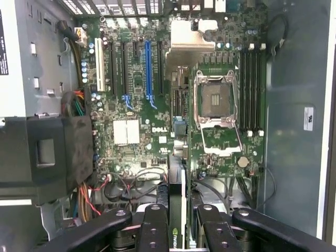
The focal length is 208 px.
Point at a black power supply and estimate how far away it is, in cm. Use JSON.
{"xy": [47, 152], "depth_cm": 23.6}
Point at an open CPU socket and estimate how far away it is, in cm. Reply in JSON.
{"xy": [215, 99], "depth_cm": 36.4}
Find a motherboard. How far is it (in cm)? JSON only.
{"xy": [137, 105], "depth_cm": 36.2}
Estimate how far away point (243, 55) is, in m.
0.356
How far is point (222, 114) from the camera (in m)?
0.366
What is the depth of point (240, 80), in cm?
36.3
